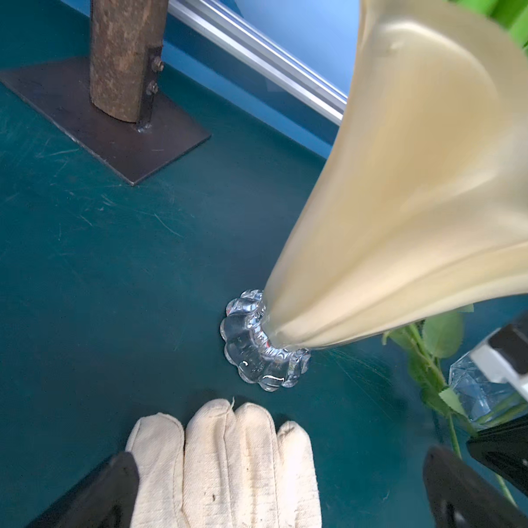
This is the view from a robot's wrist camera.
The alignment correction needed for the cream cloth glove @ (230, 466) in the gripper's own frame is 34 millimetres to the left and 101 millimetres down.
